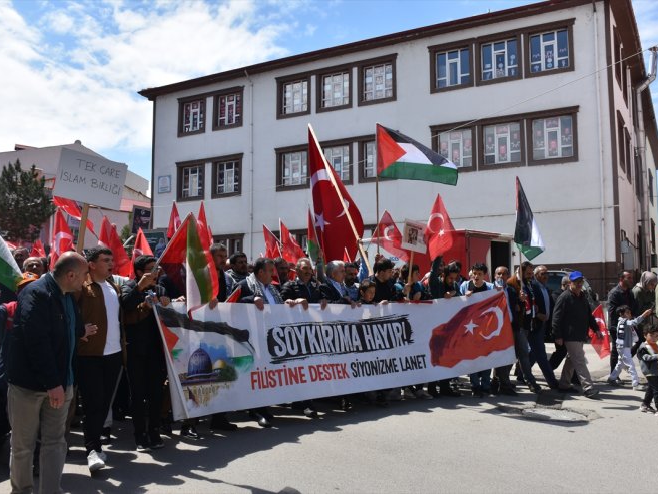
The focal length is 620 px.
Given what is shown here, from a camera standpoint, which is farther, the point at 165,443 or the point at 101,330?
the point at 165,443

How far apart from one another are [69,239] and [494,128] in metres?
16.9

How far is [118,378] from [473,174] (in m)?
19.9

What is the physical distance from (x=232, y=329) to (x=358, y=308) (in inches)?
76.1

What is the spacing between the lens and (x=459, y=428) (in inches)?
269

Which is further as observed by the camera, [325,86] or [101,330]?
[325,86]

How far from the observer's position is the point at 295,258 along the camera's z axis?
13.7 meters

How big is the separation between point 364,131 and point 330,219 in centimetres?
1654

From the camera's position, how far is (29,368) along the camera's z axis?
427 centimetres

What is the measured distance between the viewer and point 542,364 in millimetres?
9345

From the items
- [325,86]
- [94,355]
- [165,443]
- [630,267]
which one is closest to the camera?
[94,355]

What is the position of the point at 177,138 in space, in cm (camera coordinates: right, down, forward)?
(-764, -547, 3131)

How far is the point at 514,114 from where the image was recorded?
2293 centimetres

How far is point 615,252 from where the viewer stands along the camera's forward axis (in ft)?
69.5

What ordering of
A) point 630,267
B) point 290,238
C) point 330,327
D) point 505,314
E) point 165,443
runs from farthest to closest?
point 630,267
point 290,238
point 505,314
point 330,327
point 165,443

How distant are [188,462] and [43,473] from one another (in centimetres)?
147

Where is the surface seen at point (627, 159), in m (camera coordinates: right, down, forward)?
(12.57, -3.67, 25.59)

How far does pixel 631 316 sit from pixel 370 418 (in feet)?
17.2

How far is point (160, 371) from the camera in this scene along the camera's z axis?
6.24 meters

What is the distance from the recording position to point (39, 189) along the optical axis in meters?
36.8

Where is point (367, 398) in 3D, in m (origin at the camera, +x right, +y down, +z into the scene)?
(0.51, 2.02, 8.19)

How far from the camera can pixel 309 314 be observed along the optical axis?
7.54 m

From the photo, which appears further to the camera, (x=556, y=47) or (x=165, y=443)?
(x=556, y=47)
